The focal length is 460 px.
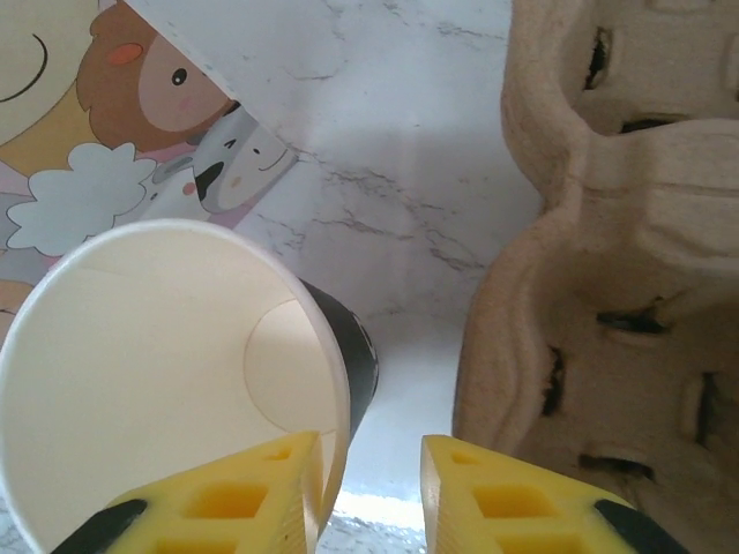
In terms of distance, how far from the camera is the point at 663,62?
0.491 ft

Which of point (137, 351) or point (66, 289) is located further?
point (137, 351)

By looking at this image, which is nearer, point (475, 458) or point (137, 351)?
point (475, 458)

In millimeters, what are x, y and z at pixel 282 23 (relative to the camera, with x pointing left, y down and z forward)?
(44, -129, 226)

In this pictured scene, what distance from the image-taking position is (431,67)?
0.684 feet

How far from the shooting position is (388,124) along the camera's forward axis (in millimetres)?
210

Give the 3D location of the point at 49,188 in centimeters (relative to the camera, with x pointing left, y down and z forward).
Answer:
(9.2, -2.6, 13.0)

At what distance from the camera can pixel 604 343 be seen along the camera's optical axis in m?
0.146

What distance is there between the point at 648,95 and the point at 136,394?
0.189m

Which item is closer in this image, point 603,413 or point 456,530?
point 456,530

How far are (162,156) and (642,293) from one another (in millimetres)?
156

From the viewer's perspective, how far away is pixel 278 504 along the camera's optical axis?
0.208 ft

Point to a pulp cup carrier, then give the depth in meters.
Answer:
[622,230], 0.115 meters

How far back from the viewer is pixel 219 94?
0.496 ft

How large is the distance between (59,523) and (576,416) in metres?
0.146

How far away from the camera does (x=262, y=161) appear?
7.75 inches

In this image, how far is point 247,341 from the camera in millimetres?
205

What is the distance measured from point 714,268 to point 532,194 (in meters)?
0.093
